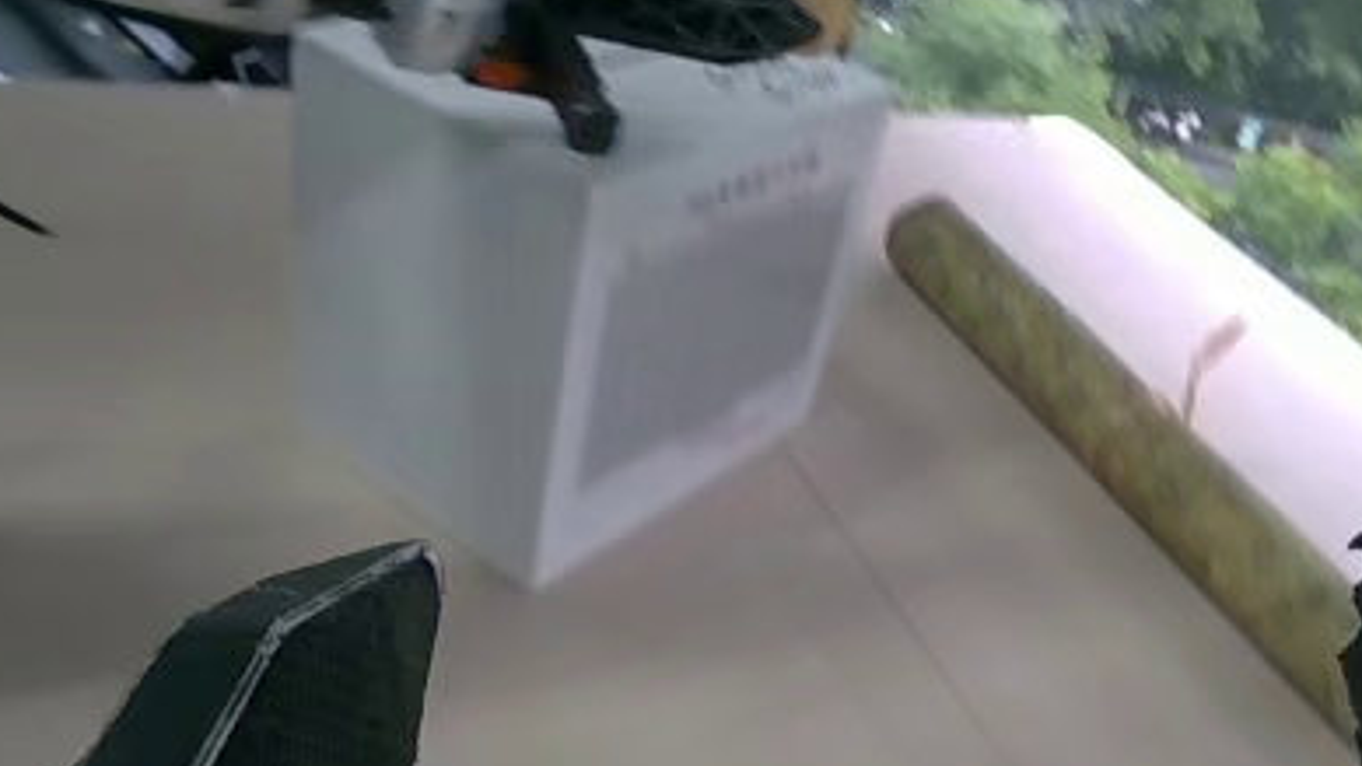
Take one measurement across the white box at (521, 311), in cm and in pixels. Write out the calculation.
Physical span ≈ 18.7 cm
Edges: (295, 295), (829, 334)
Span in pixels = √((829 - 295)² + (334 - 295)²) = 535 px
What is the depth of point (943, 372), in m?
0.614
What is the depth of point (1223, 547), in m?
0.514
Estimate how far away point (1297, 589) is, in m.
0.488
